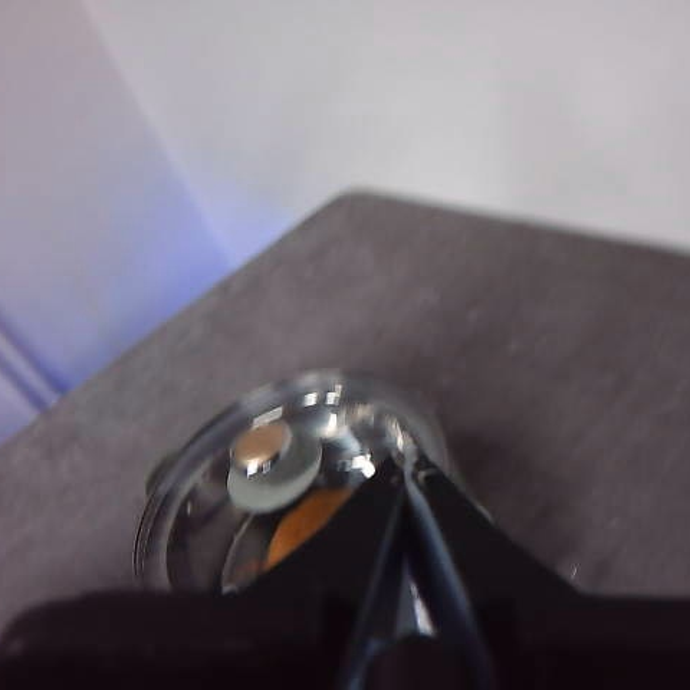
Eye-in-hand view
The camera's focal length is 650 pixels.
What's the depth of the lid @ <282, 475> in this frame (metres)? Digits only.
0.435
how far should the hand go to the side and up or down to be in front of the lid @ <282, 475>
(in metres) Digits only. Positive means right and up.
-0.084, -0.168
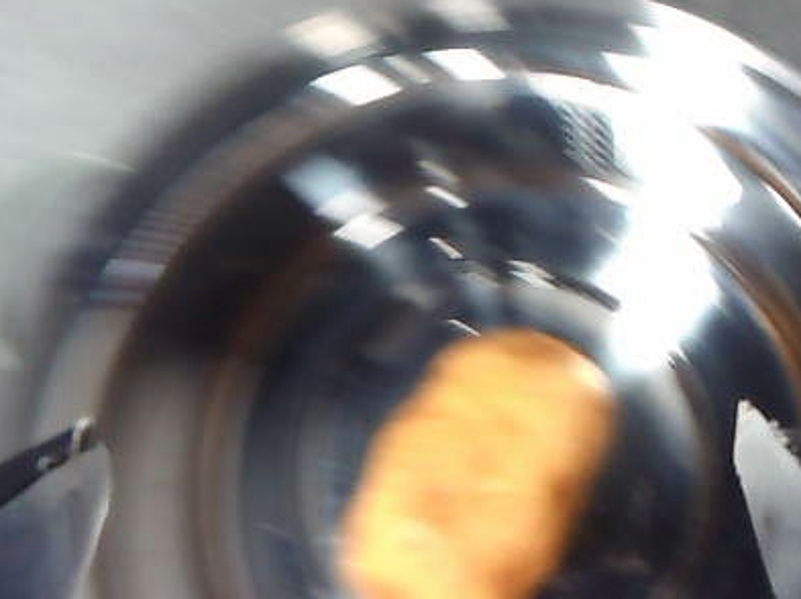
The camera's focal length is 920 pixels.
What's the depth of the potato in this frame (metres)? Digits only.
0.237
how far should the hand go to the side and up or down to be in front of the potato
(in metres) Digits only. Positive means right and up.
0.012, -0.066
